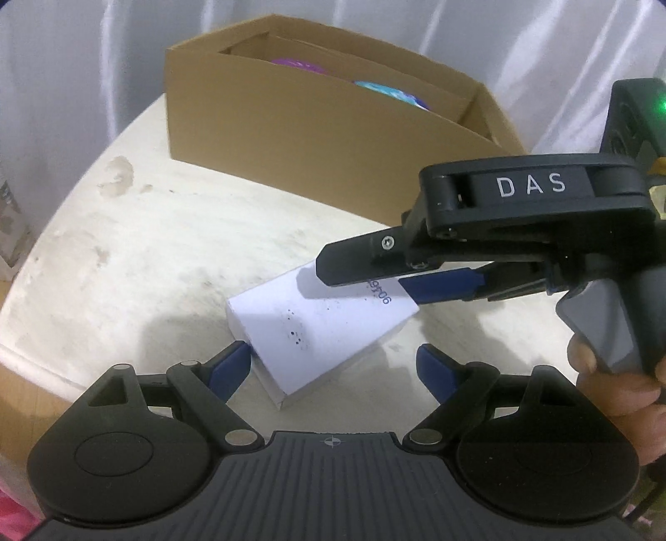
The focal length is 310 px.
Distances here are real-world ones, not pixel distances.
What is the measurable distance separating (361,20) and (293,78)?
0.305m

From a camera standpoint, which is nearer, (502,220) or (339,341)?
(502,220)

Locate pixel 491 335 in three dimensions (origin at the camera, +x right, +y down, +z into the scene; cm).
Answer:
(13.3, 5.2, 23.7)

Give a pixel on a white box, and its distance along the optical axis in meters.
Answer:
(321, 333), 0.146 meters

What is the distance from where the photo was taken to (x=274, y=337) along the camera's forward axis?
140 mm

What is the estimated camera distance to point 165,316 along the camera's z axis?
7.14 inches

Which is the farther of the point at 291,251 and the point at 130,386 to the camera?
the point at 291,251

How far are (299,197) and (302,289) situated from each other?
137 millimetres

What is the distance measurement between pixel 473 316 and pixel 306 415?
15.9 centimetres

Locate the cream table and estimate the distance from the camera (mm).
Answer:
(146, 258), 199 mm

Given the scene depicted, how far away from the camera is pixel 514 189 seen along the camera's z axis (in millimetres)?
75

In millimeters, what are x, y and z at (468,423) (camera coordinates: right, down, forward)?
(33, 37, 67)

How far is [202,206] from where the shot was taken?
0.782ft

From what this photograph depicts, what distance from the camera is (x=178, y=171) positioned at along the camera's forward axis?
0.836 feet

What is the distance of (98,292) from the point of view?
17.5 cm

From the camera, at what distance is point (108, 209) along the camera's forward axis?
21.4cm

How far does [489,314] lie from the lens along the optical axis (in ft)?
0.821

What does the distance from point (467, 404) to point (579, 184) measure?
7.0 centimetres

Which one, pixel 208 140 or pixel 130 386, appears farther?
pixel 208 140
